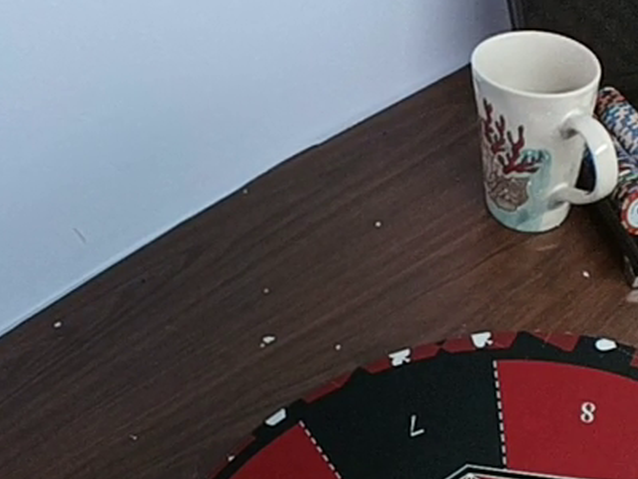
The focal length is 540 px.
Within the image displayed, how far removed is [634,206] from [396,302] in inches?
8.12

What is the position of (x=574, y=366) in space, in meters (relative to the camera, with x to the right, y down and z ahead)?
(0.176, 0.084, 0.332)

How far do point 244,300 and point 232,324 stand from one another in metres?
0.025

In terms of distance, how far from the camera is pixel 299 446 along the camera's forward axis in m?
0.337

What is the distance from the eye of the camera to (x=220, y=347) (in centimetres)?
40.5

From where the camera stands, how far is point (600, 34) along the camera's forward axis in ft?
1.507

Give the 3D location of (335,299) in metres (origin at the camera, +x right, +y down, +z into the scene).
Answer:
(0.013, 0.046, 0.416)

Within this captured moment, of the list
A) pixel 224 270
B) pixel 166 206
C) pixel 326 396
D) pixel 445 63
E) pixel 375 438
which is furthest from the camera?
pixel 445 63

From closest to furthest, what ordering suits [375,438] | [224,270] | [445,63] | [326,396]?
1. [375,438]
2. [326,396]
3. [224,270]
4. [445,63]

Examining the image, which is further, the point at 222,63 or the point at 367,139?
the point at 367,139

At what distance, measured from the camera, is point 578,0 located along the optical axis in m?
0.444

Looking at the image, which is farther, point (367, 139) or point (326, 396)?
point (367, 139)

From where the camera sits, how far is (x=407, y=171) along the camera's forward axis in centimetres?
49.7

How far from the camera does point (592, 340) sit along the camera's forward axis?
1.118 ft

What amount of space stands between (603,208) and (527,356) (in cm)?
14.0

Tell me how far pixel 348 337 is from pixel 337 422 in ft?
0.224

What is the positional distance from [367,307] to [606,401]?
189mm

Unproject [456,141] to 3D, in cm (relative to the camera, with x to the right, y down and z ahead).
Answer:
(13.6, -9.7, 51.2)

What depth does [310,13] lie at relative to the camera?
480mm

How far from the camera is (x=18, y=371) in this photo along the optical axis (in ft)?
1.409

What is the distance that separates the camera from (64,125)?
0.417 m

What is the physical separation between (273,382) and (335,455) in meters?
0.075
